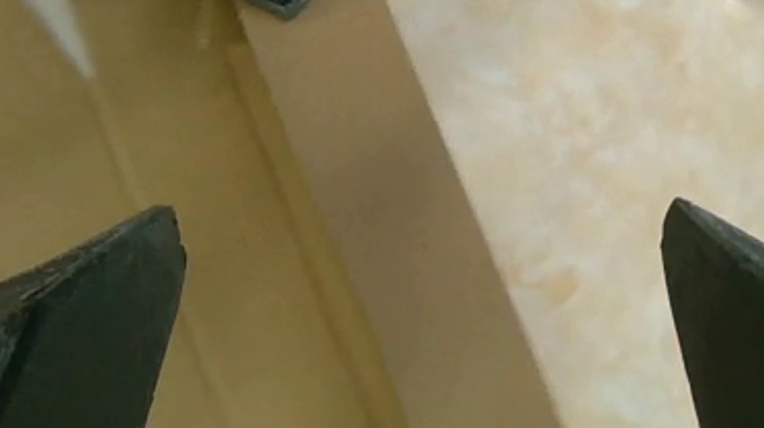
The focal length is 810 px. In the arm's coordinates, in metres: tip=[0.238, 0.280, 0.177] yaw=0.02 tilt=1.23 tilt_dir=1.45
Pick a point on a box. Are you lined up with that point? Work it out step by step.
Box: pixel (351, 410)
Spot straight below the gripper: (332, 265)
Gap right in the image ≈ 0.037 m
Gap up in the image ≈ -0.037 m
Image right, in the arm's axes = (cos(yaw), sin(yaw)) = (cos(0.02), sin(0.02)) = (1.000, 0.020)
Image up, in the arm's axes = (-sin(yaw), cos(yaw)) = (-0.020, 1.000)
Move = gap right · image right + gap up · image up = 0.037 · (1.000, 0.020) + (-0.037) · (-0.020, 1.000) = (0.038, -0.036) m
New position = tip + move = (0.238, 0.280) + (0.038, -0.036) = (0.276, 0.244) m
Length of the move = √(0.038² + (-0.036)²) = 0.052 m
Lined up (within 0.02 m)? 0.052 ≥ 0.02, so no
